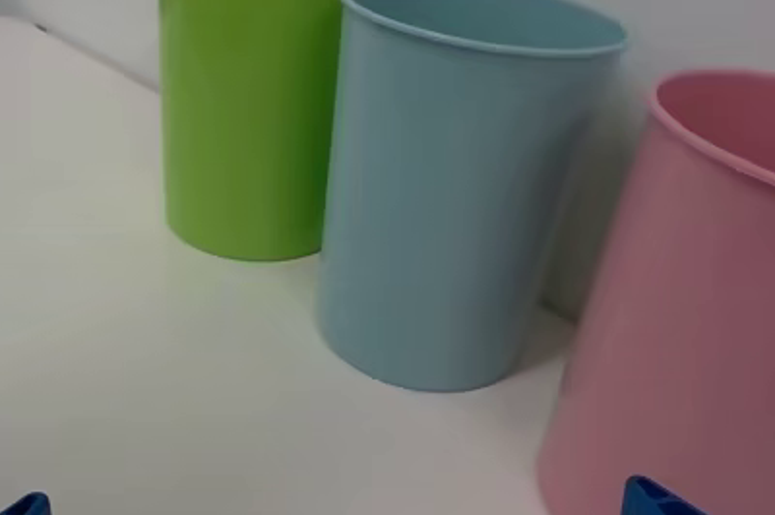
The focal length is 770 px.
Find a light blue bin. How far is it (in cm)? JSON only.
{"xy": [456, 142], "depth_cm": 39.1}
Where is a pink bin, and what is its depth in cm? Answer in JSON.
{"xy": [690, 345], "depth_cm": 30.9}
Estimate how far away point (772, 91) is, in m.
0.374
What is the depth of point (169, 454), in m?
0.419
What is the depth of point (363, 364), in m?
0.494
